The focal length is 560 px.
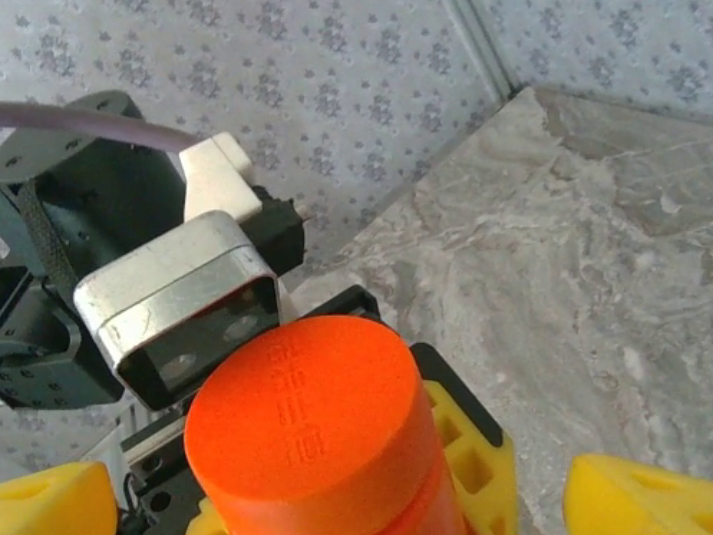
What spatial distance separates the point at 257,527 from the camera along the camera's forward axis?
9.2cm

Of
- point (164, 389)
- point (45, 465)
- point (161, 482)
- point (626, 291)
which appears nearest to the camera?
point (164, 389)

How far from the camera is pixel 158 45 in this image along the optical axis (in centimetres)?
68.1

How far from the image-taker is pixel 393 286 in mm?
705

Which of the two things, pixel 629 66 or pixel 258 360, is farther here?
pixel 629 66

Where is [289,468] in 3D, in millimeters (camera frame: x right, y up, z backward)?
(-11, -34, -93)

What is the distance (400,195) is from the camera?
90.3 centimetres

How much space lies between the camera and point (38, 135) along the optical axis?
0.660ft

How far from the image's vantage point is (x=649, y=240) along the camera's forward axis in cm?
54.0

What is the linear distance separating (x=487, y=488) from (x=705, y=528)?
84mm

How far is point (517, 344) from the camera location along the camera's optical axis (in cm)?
54.4

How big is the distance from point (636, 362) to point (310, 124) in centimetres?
52.9

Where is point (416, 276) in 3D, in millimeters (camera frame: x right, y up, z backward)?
(73, -11, -693)

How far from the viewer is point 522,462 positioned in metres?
0.46

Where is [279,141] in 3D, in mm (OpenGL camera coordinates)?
(-110, 179, -793)

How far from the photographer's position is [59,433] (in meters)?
0.83

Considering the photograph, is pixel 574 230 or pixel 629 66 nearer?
pixel 574 230

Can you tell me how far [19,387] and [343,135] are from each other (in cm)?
63.8

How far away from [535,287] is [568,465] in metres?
0.19

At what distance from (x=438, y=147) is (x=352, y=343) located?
2.704ft

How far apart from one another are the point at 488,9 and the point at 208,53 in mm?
399

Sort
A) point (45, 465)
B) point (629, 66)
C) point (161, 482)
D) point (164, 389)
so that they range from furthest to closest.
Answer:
point (45, 465), point (629, 66), point (161, 482), point (164, 389)
